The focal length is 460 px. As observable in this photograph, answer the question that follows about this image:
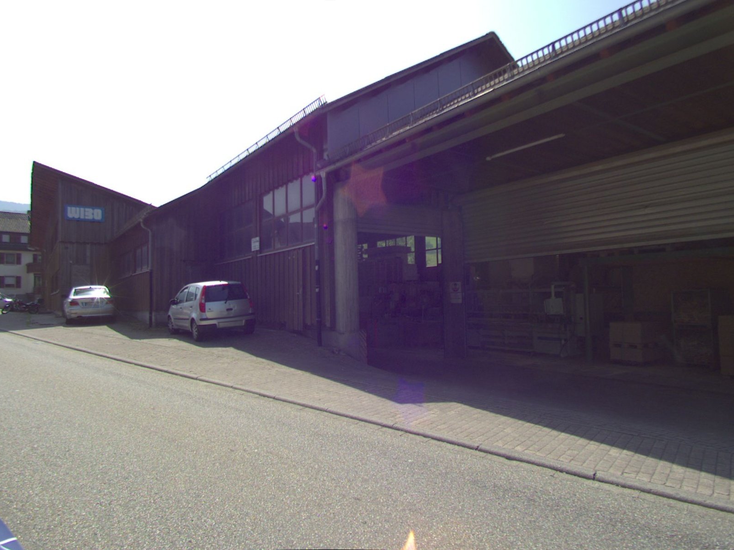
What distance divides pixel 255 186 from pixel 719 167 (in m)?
11.5

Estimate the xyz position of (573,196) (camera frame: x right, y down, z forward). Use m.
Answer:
(4.86, -1.80, 11.22)

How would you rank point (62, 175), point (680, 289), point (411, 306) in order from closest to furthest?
point (680, 289) → point (411, 306) → point (62, 175)

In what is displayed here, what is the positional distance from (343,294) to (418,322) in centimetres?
739

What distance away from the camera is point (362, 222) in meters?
12.1

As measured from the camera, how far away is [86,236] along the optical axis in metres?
21.4

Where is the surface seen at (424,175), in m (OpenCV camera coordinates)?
(1.43, -2.44, 11.70)

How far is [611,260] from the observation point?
1230cm

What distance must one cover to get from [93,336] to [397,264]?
495 inches

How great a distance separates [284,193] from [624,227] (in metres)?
8.56

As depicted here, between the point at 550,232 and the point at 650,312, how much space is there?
4786mm

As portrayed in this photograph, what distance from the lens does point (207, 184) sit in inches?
627

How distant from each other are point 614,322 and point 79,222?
73.9 ft

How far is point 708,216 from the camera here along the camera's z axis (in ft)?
30.1

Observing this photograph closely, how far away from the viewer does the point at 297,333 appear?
12379 mm

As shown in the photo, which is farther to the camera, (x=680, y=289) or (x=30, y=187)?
(x=30, y=187)

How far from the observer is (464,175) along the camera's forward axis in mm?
11807

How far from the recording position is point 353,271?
10.7m

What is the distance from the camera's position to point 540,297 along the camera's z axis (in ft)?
49.0

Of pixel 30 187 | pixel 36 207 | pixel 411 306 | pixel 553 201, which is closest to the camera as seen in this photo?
pixel 553 201

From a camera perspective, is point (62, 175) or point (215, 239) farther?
point (62, 175)

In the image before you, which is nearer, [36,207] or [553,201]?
[553,201]

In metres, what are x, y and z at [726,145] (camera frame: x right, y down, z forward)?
(6.54, -2.31, 8.87)
